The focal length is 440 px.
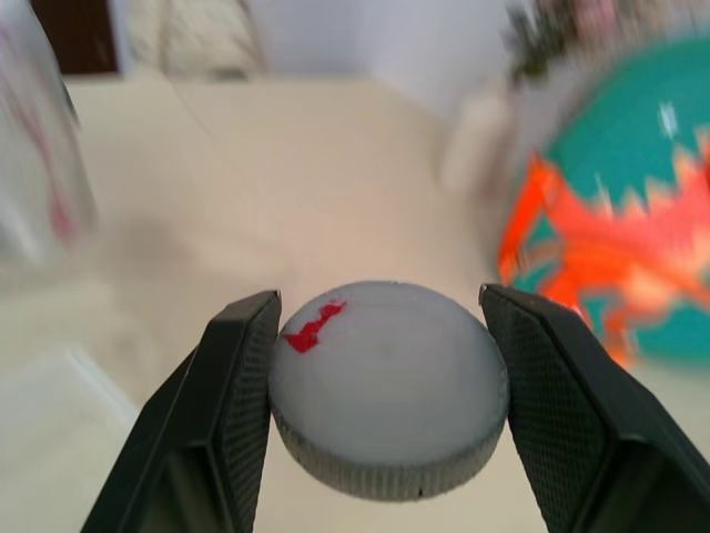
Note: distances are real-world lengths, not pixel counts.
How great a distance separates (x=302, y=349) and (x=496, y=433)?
1.53 inches

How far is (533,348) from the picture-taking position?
0.077m

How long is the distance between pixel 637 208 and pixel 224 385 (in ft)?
1.324

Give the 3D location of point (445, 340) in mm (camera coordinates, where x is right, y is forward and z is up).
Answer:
(19, 88, -15)

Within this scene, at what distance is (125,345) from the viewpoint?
1.021 ft

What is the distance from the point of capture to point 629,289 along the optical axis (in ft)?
1.240

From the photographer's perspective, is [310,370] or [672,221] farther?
[672,221]

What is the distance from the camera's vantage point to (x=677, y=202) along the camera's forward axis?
1.169 ft

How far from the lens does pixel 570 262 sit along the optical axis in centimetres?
39.0

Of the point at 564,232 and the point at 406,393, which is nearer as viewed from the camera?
the point at 406,393

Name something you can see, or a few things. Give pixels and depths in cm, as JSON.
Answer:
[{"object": "lid", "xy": [387, 383], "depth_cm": 7.9}]

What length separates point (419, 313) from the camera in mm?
94

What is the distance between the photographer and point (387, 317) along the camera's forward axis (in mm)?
94

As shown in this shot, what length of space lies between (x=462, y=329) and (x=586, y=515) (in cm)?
3.8

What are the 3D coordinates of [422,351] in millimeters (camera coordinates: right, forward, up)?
(14, 86, -17)

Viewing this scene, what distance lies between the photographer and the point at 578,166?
1.238ft

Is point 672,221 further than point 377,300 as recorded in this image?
Yes
